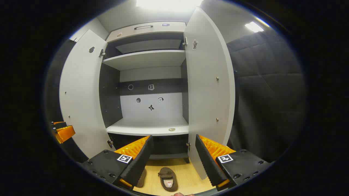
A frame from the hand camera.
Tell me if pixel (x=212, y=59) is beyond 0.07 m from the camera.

Yes

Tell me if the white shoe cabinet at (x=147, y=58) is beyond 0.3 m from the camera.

Yes

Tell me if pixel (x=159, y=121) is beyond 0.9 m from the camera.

No

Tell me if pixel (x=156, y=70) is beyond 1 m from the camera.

No

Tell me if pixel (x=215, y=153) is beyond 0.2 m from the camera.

No

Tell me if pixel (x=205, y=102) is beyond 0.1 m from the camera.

Yes

